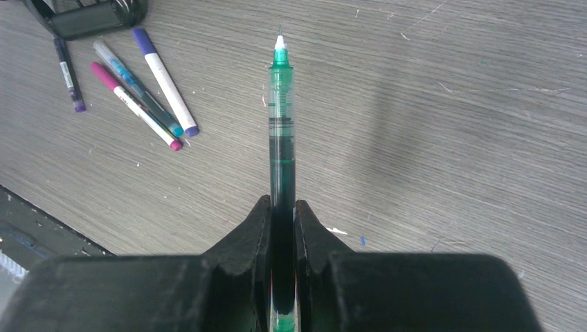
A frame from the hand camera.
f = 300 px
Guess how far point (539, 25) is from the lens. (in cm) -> 19.2 centimetres
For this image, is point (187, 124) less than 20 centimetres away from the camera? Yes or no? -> no
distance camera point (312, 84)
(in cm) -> 25.1 centimetres
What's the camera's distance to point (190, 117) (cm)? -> 29.6 centimetres
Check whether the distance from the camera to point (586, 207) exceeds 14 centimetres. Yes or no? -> yes
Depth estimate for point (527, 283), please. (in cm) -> 21.7 centimetres
